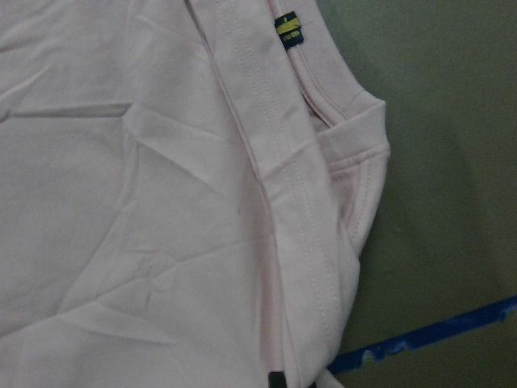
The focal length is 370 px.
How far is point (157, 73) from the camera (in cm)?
20.6
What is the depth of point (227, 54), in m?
0.199
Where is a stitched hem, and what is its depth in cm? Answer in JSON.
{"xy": [283, 203], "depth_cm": 18.3}
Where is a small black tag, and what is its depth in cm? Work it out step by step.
Location: (287, 27)
Edges: (283, 15), (296, 44)
Apparent span = sqrt((296 - 283)^2 + (44 - 15)^2) = 32 px
Real span: about 1.7 cm
Depth = focal length * real span / apparent span = 370 * 1.7 / 32 = 19.7 cm
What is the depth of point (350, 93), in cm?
19.3
